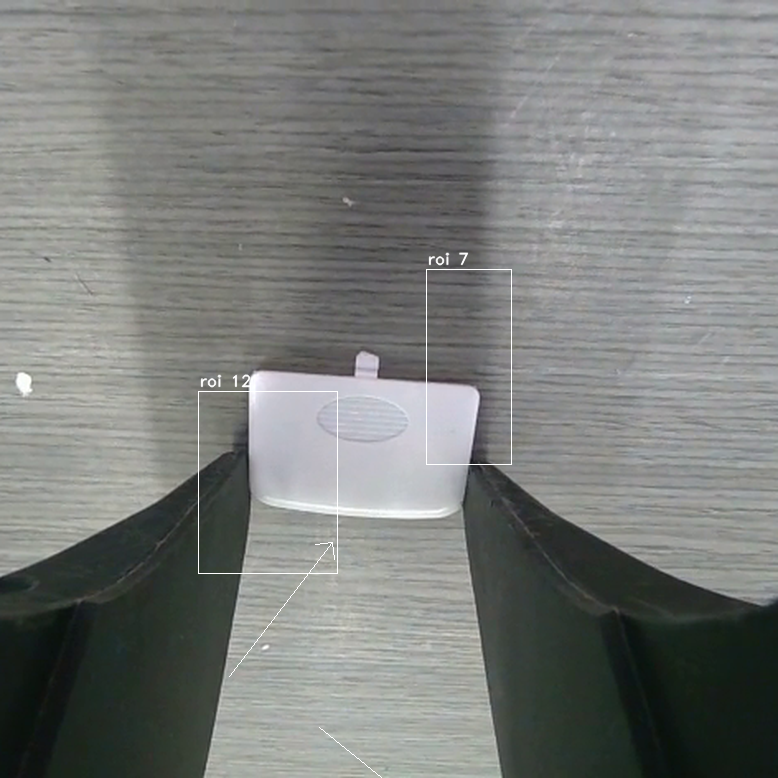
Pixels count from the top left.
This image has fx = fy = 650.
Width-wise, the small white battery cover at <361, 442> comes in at 4.9 centimetres.
